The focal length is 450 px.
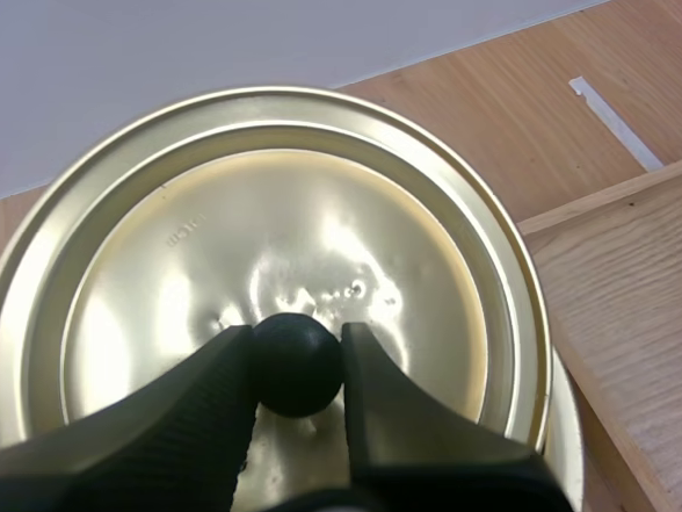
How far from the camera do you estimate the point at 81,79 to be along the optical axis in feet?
0.78

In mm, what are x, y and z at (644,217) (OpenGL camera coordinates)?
(168, 21, -244)

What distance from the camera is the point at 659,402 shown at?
20.2 cm

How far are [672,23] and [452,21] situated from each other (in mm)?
172

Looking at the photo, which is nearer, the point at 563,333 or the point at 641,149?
the point at 563,333

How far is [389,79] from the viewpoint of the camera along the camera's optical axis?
1.022 ft

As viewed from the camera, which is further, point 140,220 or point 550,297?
point 550,297

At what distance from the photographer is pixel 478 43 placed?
32.3 cm

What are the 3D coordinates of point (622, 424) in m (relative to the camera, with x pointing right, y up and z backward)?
(0.127, -0.076, -0.199)

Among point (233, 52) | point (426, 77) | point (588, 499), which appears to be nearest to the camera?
point (588, 499)

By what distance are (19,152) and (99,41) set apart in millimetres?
88

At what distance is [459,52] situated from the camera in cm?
32.0

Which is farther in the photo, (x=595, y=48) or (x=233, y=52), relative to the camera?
(x=595, y=48)

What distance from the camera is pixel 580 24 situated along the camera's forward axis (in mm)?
327

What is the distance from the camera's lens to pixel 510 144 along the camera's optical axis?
281 mm

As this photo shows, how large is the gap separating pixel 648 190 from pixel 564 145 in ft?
0.19

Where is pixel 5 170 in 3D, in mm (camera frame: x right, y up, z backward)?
(-197, 50, -266)

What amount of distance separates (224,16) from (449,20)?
151mm

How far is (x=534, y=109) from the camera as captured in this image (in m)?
0.29

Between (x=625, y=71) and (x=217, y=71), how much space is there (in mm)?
274

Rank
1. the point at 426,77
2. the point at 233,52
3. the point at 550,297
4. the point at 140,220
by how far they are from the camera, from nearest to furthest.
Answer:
the point at 140,220 → the point at 550,297 → the point at 233,52 → the point at 426,77

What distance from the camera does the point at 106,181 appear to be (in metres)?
0.14

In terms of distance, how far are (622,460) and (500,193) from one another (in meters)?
0.15
